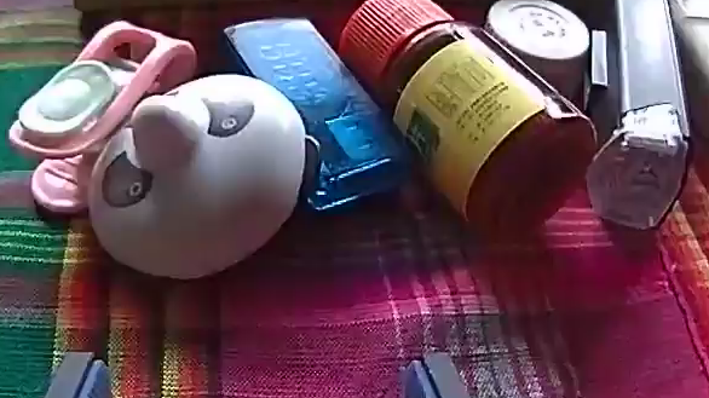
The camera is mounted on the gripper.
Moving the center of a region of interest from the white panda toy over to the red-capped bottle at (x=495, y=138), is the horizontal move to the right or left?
Right.

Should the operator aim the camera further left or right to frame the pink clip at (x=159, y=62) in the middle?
Left.

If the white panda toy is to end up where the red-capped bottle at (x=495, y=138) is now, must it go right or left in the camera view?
Right.

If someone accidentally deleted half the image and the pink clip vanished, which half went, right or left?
Left.

